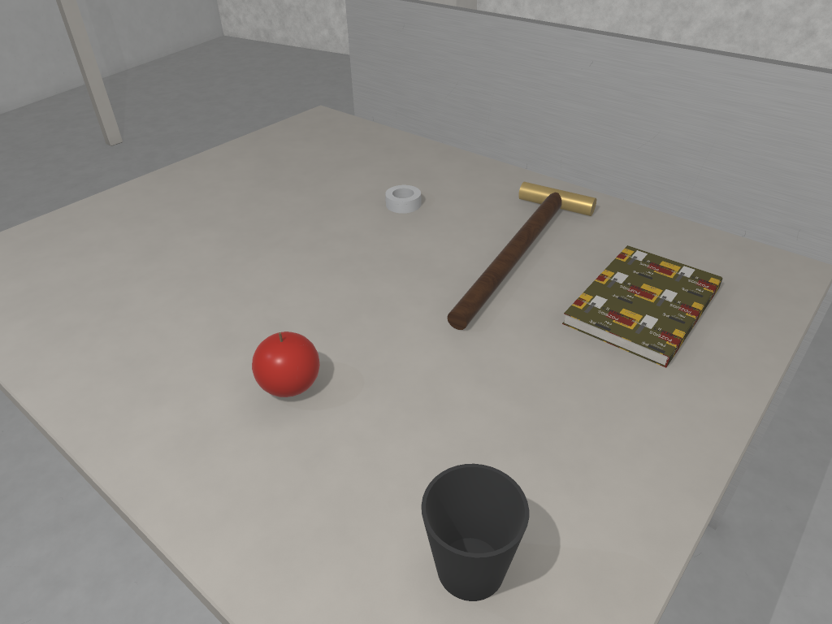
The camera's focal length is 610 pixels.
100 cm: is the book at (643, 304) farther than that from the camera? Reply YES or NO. NO
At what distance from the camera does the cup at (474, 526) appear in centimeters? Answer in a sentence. Along the camera's viewing axis, the cup at (474, 526) is 48.4 cm out.
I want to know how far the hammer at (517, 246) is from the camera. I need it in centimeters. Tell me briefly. The depth of the hammer at (517, 246) is 78.9 cm.
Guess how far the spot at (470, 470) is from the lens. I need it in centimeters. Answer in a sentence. Judging by eye, the spot at (470, 470) is 45.4 cm from the camera.
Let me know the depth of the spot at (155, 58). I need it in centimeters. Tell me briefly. The depth of the spot at (155, 58) is 397.2 cm.
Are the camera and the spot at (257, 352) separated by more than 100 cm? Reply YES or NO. NO
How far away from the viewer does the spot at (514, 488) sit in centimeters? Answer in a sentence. Along the camera's viewing axis, the spot at (514, 488) is 43.9 cm out.
